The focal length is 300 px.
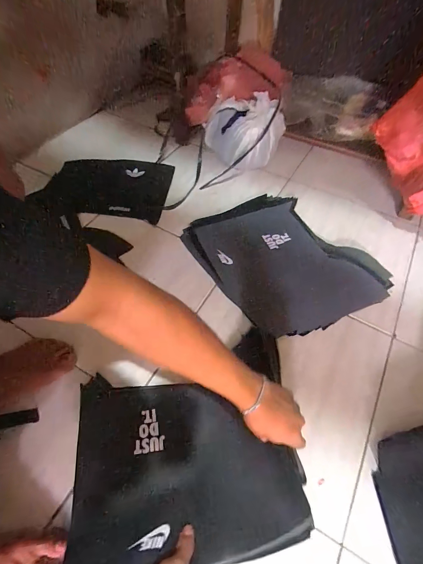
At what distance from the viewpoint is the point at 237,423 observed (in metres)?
0.51

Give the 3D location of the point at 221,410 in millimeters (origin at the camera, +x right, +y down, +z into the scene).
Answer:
(18, 227, 524)

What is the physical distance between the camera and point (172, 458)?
1.622ft

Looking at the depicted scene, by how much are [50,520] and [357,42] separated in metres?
1.23

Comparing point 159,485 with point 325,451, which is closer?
point 159,485

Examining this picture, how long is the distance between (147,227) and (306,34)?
64.5 cm

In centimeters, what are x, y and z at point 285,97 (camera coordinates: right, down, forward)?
(22.1, -55.2, 89.2)

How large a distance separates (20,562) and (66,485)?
9.5 centimetres

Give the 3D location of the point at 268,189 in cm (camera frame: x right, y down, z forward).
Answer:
(17.0, -27.8, 89.0)

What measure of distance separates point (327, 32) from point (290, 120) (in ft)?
0.77

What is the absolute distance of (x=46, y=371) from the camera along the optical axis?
564 millimetres

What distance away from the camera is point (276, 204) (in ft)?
2.77

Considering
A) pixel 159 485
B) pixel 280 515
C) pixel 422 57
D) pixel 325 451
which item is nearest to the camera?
pixel 280 515

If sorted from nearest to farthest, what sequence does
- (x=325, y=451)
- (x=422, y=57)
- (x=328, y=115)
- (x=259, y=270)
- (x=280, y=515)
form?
(x=280, y=515) → (x=325, y=451) → (x=259, y=270) → (x=422, y=57) → (x=328, y=115)

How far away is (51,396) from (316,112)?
3.480 feet

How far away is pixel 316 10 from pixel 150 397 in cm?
94.5

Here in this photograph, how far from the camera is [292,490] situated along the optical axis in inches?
17.03

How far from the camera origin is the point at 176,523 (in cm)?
42.8

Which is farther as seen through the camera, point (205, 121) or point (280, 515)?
point (205, 121)

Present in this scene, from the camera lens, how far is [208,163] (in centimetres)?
90.0

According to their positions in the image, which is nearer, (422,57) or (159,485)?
(159,485)

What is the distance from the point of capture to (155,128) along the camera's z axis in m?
1.00

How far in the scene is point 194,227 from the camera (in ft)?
2.60
